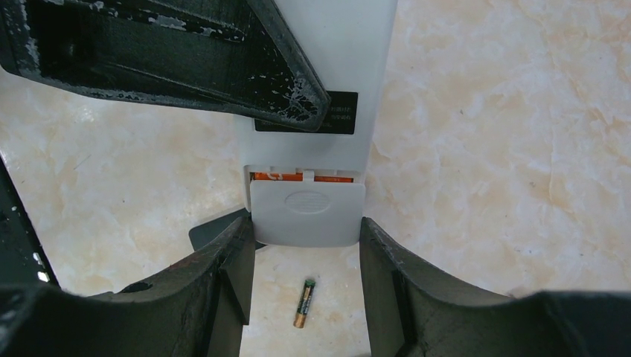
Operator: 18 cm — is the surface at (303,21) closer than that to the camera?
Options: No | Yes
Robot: Yes
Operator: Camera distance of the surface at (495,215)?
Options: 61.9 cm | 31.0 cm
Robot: 31.0 cm
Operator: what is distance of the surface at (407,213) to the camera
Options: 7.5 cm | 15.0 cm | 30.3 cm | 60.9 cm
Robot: 30.3 cm
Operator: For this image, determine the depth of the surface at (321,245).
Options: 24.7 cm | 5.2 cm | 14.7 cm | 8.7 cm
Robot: 14.7 cm
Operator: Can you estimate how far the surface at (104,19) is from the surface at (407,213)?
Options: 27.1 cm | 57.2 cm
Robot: 27.1 cm
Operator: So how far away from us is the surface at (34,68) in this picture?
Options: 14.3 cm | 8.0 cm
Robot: 8.0 cm
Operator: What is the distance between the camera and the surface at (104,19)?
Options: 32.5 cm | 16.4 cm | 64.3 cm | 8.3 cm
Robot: 8.3 cm
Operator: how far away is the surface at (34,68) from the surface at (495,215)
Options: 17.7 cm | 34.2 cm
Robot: 34.2 cm
